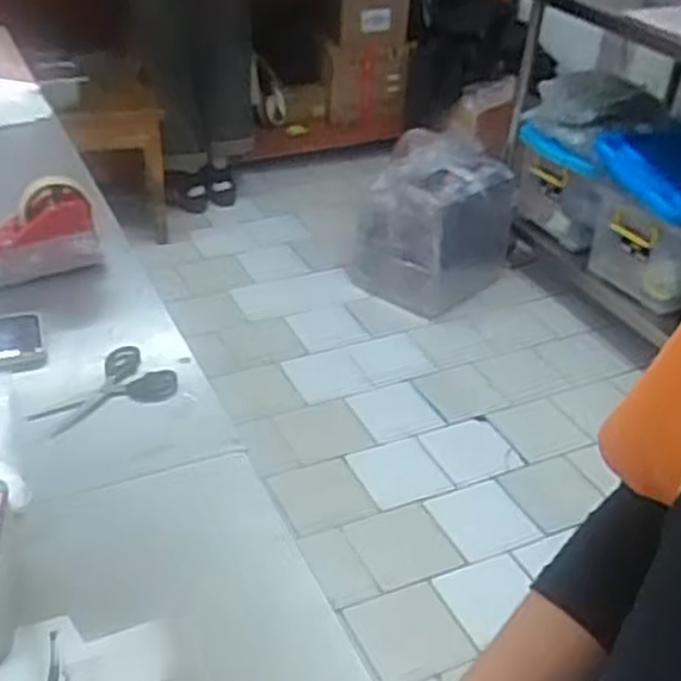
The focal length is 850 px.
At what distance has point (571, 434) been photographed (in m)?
2.19

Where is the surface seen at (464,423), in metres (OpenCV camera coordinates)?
(0.321, 0.218, 2.211)

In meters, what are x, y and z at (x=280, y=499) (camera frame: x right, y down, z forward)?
(-0.136, 0.364, 1.921)

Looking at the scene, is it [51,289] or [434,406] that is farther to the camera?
[434,406]

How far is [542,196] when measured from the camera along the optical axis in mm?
2621

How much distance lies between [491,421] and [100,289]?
4.538ft

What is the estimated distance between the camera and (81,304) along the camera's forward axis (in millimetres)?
1072

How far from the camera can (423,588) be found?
1768mm

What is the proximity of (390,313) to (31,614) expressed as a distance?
2.02 meters

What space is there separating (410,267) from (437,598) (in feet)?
3.59

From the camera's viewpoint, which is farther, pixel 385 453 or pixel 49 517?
pixel 385 453

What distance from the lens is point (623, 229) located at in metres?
2.33

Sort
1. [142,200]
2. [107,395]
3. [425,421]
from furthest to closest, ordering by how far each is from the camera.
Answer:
[142,200] → [425,421] → [107,395]

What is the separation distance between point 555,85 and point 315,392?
3.900 feet

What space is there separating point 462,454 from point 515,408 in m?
0.25

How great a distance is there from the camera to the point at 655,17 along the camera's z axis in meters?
2.36

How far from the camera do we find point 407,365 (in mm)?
2411

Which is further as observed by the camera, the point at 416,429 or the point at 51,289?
the point at 416,429

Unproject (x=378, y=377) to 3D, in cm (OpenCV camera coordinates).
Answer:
(10.5, 10.4, 235.1)

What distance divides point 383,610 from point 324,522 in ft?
0.79

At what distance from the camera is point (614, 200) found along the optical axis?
234.4cm

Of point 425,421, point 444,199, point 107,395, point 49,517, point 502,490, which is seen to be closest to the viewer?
point 49,517

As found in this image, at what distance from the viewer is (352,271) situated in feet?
9.20
